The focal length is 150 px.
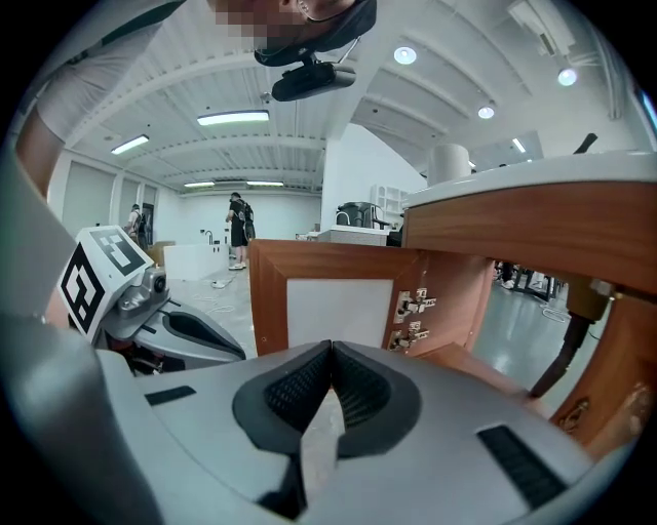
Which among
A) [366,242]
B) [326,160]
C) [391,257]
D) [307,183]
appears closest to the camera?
[391,257]

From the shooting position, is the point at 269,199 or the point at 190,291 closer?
the point at 190,291

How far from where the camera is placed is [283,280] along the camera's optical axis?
0.222 m

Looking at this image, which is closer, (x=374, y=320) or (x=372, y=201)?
(x=374, y=320)

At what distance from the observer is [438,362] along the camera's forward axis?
29.6 centimetres

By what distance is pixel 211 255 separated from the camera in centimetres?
276.7

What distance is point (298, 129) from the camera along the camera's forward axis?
2.521 m

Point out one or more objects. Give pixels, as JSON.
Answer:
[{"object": "sink counter", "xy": [534, 175]}, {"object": "drain pipe", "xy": [570, 329]}, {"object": "wooden cabinet door", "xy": [334, 309]}]

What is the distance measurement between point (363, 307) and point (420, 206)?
0.205 meters

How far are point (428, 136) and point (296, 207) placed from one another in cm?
709.0

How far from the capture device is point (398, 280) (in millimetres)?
270

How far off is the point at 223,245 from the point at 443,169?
415.0 centimetres

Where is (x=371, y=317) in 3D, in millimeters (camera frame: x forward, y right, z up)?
(268, 71, -97)

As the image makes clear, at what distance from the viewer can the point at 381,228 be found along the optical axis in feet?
6.365

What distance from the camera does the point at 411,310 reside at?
27.8 centimetres

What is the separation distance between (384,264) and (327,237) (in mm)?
830

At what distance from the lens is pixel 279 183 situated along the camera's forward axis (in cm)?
469.3

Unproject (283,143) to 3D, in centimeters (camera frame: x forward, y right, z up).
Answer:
(275.0, -103.5, 260.5)
